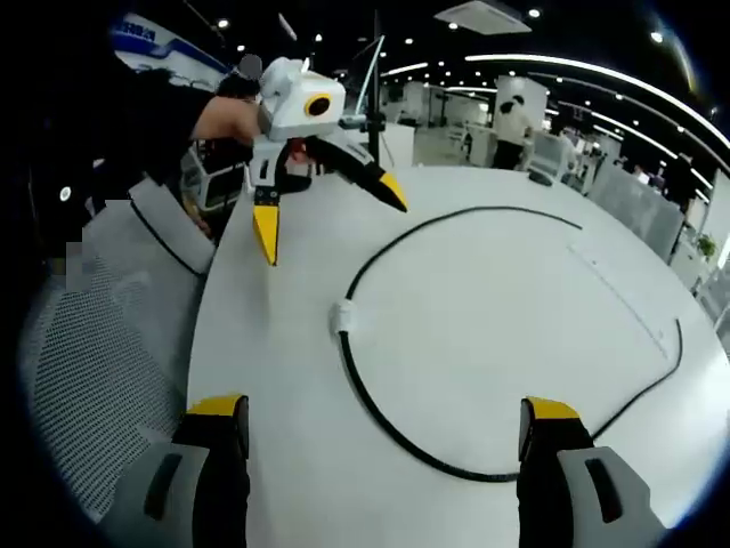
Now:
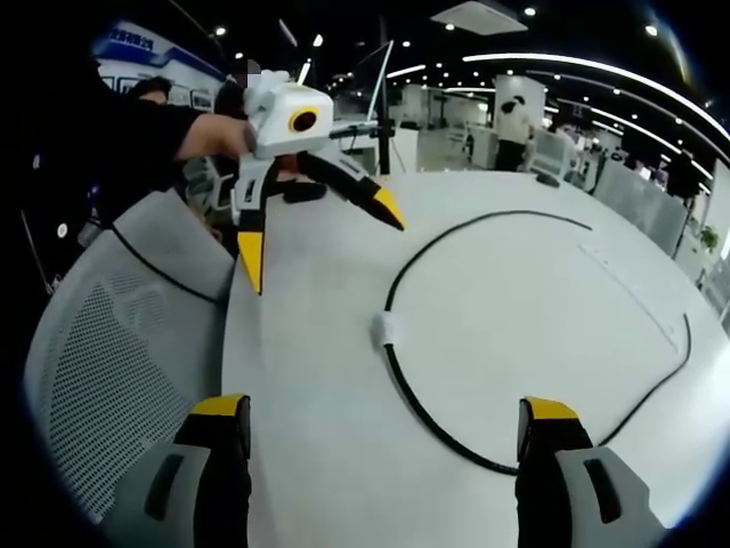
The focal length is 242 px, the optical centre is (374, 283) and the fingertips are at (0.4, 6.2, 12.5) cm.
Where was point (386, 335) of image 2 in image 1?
[341, 323]
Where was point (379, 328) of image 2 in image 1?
[335, 315]
